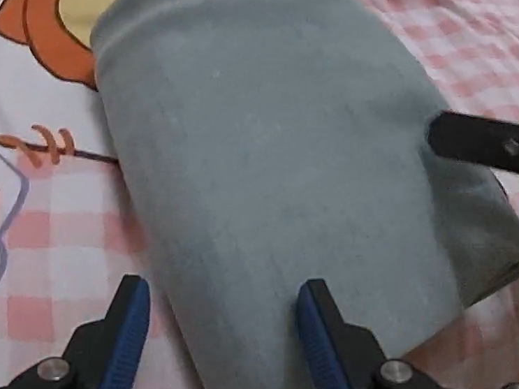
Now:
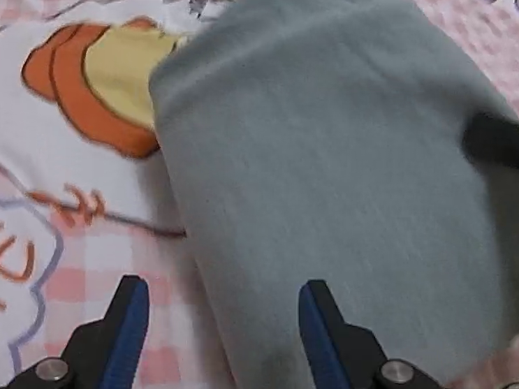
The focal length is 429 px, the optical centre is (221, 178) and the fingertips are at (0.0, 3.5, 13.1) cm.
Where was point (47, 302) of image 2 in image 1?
[9, 250]
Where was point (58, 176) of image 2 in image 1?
[25, 117]
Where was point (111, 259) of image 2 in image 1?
[79, 200]
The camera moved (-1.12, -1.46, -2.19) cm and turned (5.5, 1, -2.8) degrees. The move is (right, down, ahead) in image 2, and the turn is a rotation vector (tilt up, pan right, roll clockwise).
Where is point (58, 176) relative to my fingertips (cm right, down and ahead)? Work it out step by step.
In image 1: (25, 117)
Lens distortion: too large to triangulate
Depth ≈ 21.0 cm
Right of the camera ≈ -8.4 cm
Down from the camera ≈ -0.1 cm
Offset = (right, down, depth) - fingertips = (-8.4, -0.1, 21.0) - (0.0, 3.5, 13.1) = (-8.4, -3.6, 7.9) cm
Is that point where the fingertips would close? no
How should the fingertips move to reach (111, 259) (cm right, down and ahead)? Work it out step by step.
In image 1: (79, 200)
Lens distortion: small
Corrected for the turn = (79, 200) rotated by (-5.5, -1, 2.8) degrees = (67, 235)
Disparity in x = 67 - 111 = -44 px
Pixels from centre = 67 - 221 = -154 px
Depth = (focal length * move right - pixels from centre * move ahead) / disparity = (429 * (-1.12) - (-154) * (-2.19)) / (-44) = (-480.48 - 337.26) / (-44) = -817.74 / (-44) = 18.6 cm
Right of the camera ≈ -4.9 cm
Down from the camera ≈ 3.7 cm
Offset = (right, down, depth) - fingertips = (-4.9, 3.7, 18.6) - (0.0, 3.5, 13.1) = (-4.9, 0.2, 5.5) cm
Is that point where the fingertips would close? no
